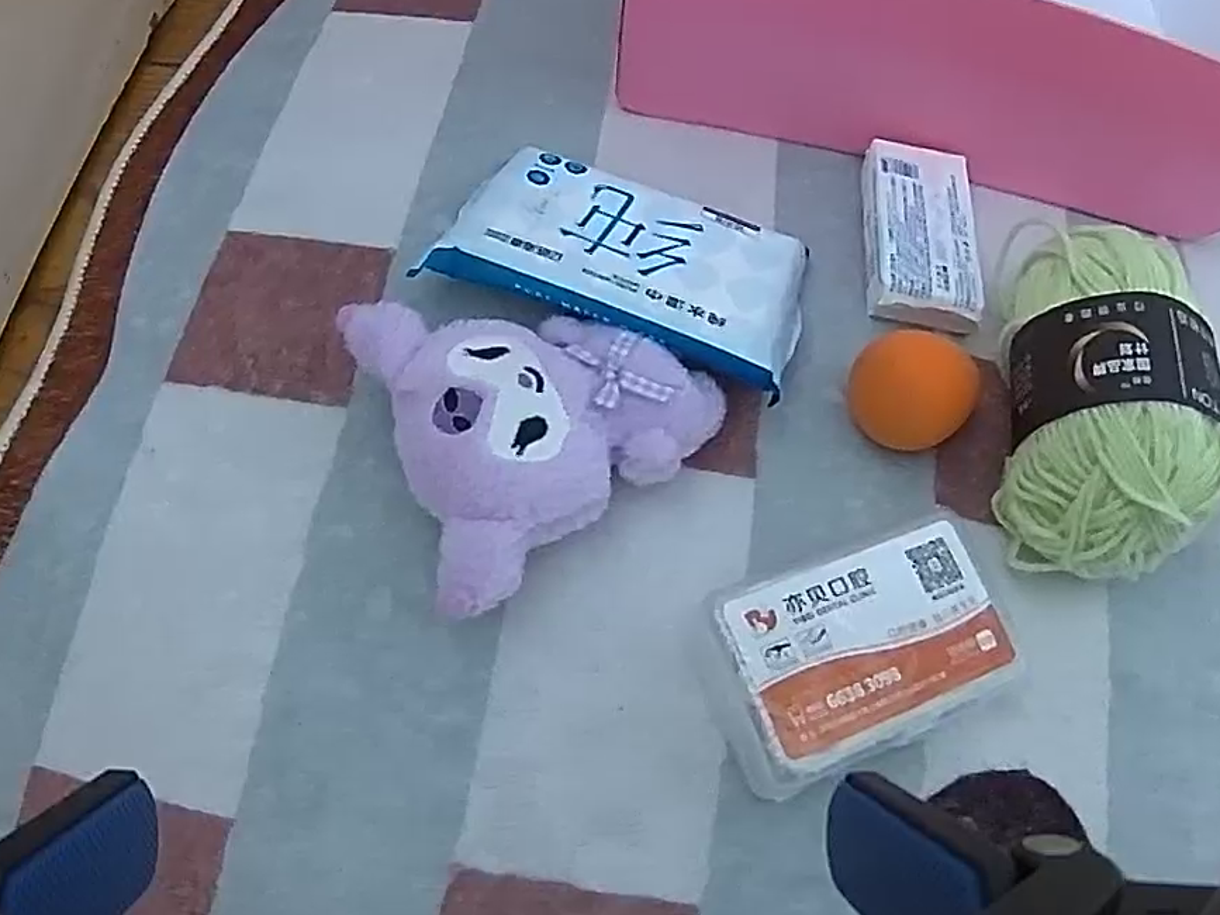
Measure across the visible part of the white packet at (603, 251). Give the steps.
Physical size ~ 11.9 cm
Edge pixels: (466, 202), (799, 323)
Apparent size = sqrt((799 - 466)**2 + (323 - 202)**2) = 354 px
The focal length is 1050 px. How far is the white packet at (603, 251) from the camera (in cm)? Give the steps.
Distance from the camera = focal length * physical size / apparent size = 1050 * 11.9 / 354 = 35.3 cm
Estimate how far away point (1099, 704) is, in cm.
30.0
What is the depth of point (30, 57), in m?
0.33
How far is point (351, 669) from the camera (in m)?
0.31
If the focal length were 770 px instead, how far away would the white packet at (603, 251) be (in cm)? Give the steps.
Distance from the camera = focal length * physical size / apparent size = 770 * 11.9 / 354 = 25.9 cm
